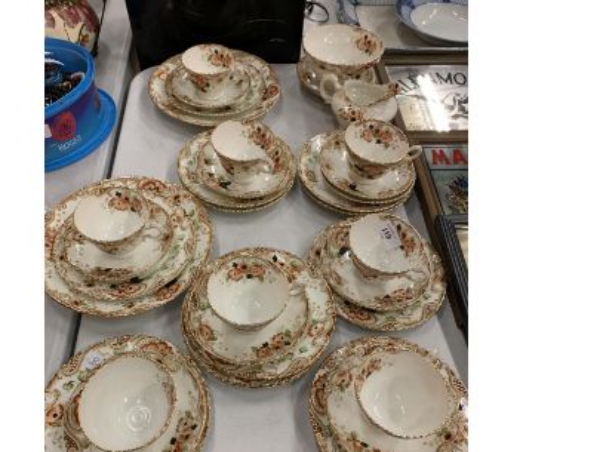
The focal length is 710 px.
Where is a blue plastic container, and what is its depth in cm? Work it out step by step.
Pixel: (76, 110)
Edge pixels: (73, 162), (77, 45)
Size in pixels = √((77 − 73)² + (162 − 45)²) = 117 px
Physical size ≈ 16.9 cm
Distance from the camera = focal length × physical size / size in pixels = 710 × 16.9 / 117 = 102.6 cm
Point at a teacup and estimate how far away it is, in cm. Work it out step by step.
Pixel: (405, 394)
Edge pixels: (360, 371), (449, 418)
Size in pixels = √((449 − 360)² + (418 − 371)²) = 101 px
Physical size ≈ 11.0 cm
Distance from the camera = focal length × physical size / size in pixels = 710 × 11.0 / 101 = 77.3 cm
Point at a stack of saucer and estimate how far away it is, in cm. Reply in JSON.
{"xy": [123, 423], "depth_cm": 74.7}
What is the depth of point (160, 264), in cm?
86.5
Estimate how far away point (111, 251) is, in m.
0.859
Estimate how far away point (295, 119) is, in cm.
110.0
